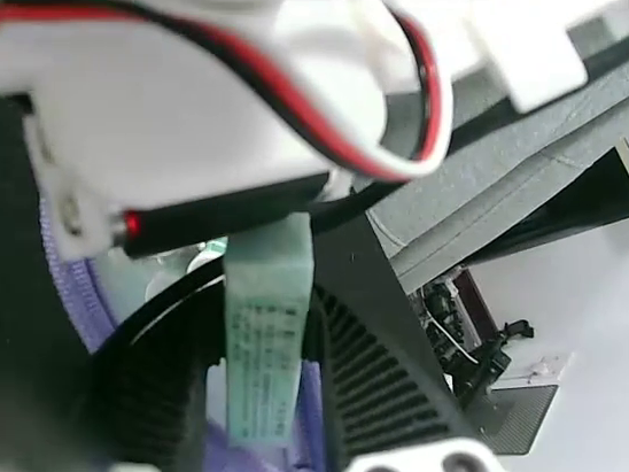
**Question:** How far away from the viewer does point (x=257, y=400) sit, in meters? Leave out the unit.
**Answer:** 0.130

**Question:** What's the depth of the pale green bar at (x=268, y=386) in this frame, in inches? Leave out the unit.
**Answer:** 5.0

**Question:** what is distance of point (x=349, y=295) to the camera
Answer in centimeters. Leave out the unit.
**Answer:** 38.4

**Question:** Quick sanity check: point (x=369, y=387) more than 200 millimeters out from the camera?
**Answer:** no

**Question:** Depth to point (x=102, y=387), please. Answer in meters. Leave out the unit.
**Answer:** 0.093

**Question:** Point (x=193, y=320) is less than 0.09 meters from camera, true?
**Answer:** no

